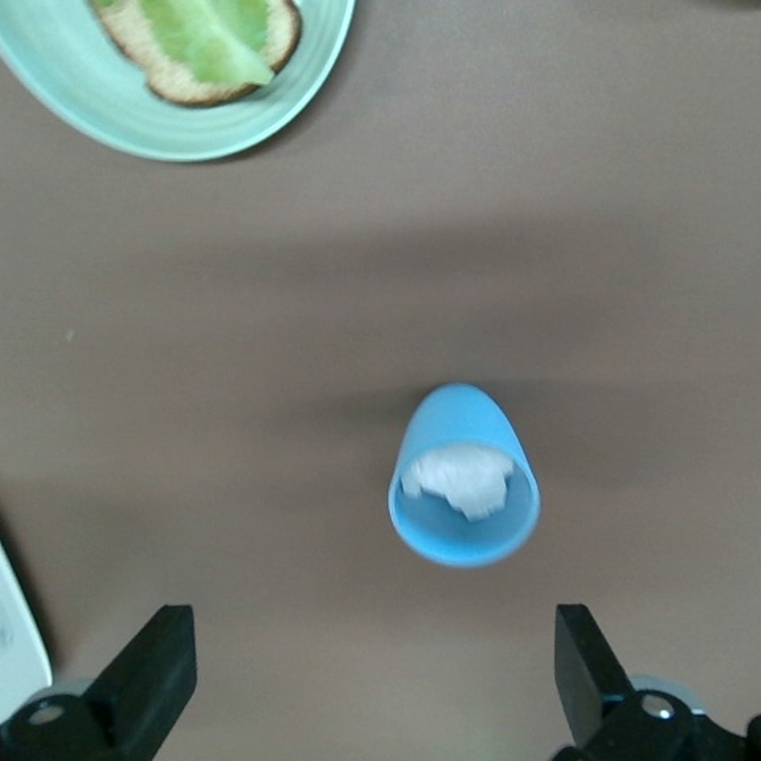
The sideways and vertical offset from the gripper's axis to the plate near [53, 43] is 0.18 m left and 0.23 m up.
Measured along the approach axis, the fingertips are short of the plate near [53, 43] by 0.18 m.
Moving straight along its axis, the tool tip reaches the level of the blue cup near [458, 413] after 0.20 m.
From the hand's current position, the blue cup is to the right.
In my own camera frame, to point at the blue cup I have to go up.
